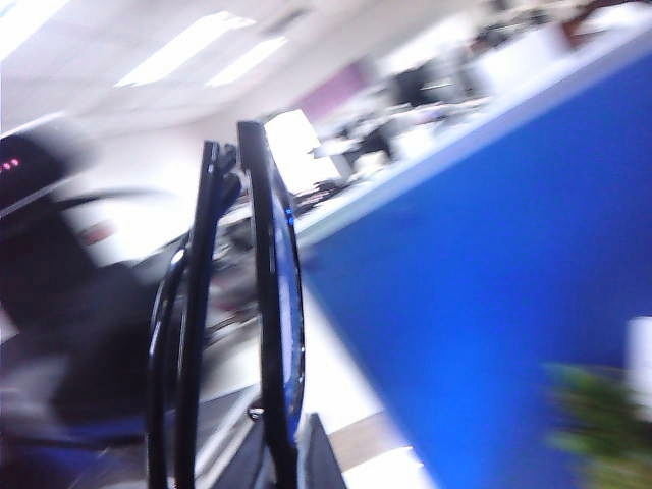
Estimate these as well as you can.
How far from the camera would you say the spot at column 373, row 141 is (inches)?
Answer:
153.7in
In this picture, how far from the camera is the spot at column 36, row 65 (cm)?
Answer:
336.7cm
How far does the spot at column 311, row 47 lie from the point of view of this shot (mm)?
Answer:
5196mm
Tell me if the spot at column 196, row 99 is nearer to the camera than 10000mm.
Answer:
Yes
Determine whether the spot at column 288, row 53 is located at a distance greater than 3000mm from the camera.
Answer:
Yes
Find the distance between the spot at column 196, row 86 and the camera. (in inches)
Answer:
195.0in
